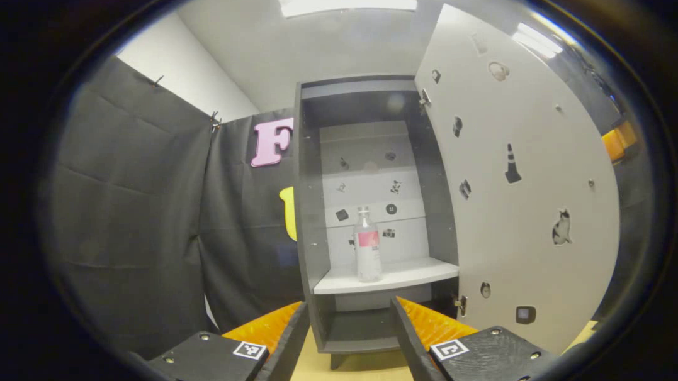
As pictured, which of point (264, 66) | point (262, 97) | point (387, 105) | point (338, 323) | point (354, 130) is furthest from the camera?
point (262, 97)

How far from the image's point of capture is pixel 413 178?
2.451 feet

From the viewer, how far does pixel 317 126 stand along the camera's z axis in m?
0.826

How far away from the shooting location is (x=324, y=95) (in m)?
0.573

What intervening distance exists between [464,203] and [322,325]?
49.3cm

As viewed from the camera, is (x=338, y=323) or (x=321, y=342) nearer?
(x=321, y=342)

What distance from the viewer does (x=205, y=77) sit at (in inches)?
58.08

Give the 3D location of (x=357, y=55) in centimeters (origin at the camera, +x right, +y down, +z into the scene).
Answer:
(19.5, -184.0, 187.3)

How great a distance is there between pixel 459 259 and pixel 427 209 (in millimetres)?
299

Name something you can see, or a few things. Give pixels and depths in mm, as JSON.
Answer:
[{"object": "white shelf", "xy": [401, 276], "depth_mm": 457}, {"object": "bottle", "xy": [367, 246], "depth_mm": 457}, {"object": "cabinet door", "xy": [515, 192], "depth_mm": 213}]

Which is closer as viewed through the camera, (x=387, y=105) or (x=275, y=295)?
(x=387, y=105)

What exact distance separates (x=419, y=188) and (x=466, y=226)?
37.7 cm

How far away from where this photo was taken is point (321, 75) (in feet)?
7.340

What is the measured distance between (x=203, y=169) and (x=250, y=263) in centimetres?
76.4

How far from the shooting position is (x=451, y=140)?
1.316 feet

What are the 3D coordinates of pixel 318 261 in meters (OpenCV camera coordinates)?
(-0.058, 0.222, 0.524)

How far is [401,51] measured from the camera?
1.749 meters

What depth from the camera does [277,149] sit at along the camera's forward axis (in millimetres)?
1126
